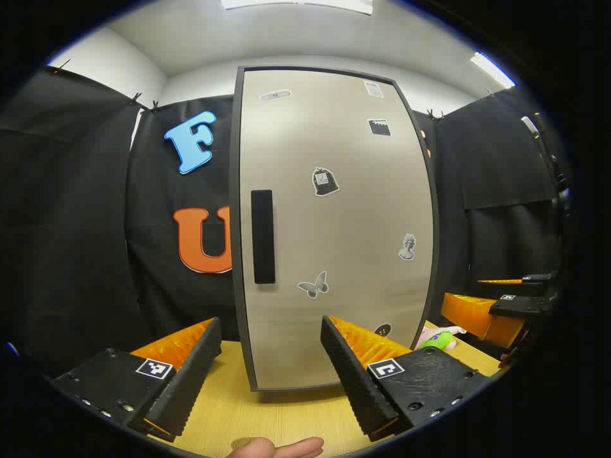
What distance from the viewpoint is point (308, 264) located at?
303 mm

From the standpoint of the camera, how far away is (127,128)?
0.541 meters

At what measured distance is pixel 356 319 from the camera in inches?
12.51

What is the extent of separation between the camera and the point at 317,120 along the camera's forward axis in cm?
30.8

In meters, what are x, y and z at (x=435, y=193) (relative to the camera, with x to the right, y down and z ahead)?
(0.265, -0.079, 0.345)

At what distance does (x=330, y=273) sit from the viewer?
309 millimetres

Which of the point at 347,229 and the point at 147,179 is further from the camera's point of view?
the point at 147,179

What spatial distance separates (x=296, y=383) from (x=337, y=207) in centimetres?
40.2

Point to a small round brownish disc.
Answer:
(241, 444)

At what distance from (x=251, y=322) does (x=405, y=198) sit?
1.164 feet

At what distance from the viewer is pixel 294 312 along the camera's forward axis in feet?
0.984

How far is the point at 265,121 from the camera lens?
29.4 cm

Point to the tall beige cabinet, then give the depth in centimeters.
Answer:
(335, 242), 31.0 centimeters

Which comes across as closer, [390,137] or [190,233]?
[390,137]

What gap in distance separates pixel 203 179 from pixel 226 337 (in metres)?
0.767

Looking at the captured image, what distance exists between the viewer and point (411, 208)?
1.098 feet

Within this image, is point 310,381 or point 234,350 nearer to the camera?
point 310,381

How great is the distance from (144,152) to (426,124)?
156.7 centimetres

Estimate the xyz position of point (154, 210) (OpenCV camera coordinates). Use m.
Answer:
(-0.617, -0.089, 0.672)
